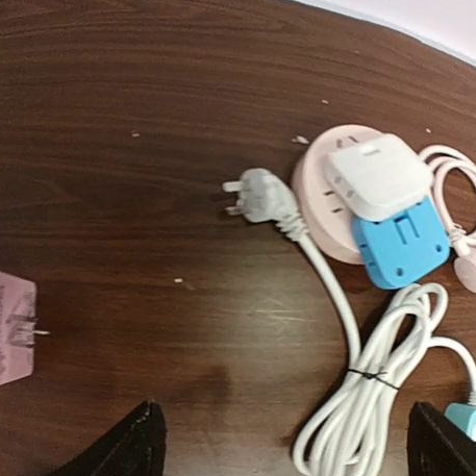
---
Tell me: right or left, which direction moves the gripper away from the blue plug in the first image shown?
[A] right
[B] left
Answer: [B] left
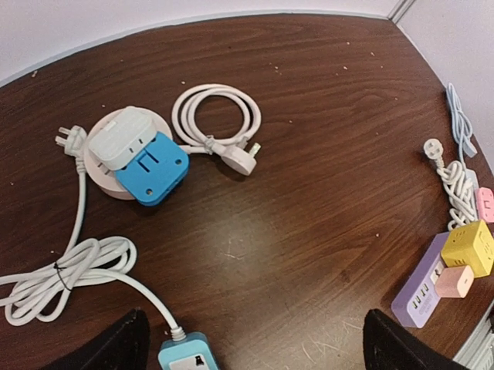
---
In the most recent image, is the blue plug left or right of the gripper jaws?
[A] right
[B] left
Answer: [B] left
